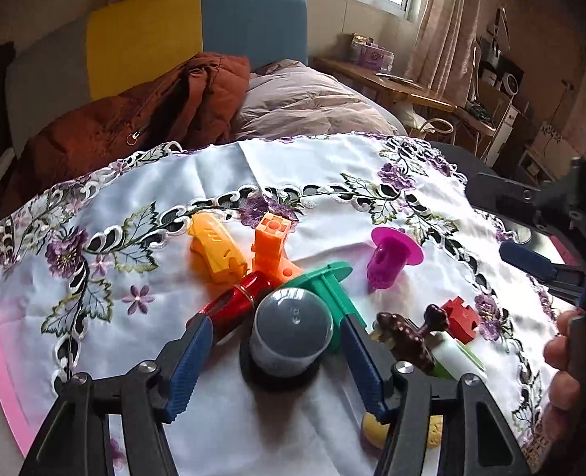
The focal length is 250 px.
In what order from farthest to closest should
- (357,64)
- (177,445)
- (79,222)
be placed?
(357,64), (79,222), (177,445)

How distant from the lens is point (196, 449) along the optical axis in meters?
0.108

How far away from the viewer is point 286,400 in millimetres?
144

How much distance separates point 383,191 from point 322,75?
0.442m

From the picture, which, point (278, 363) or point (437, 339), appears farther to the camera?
point (437, 339)

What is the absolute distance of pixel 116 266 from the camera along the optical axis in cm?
18.6

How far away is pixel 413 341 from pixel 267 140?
0.338 m

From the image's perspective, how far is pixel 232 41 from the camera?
0.595m

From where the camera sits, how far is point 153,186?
0.260m

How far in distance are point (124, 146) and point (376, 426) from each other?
0.571 m

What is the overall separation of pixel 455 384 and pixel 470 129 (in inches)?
80.13

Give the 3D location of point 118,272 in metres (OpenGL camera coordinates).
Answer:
(-0.154, -0.029, -0.181)

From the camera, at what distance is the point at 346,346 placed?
0.337 feet

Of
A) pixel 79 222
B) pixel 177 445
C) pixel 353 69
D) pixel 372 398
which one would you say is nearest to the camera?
pixel 372 398

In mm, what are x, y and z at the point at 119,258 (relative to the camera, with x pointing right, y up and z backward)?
(-161, -17, -192)

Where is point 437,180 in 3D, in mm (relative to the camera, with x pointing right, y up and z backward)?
(250, 101, -370)

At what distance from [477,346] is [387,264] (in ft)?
0.451

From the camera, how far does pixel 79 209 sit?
0.226m

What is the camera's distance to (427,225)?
0.285m

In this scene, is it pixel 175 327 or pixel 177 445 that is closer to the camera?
pixel 177 445

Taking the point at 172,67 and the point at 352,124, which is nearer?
the point at 352,124

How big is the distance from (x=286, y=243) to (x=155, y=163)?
0.711ft

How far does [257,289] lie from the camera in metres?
0.176
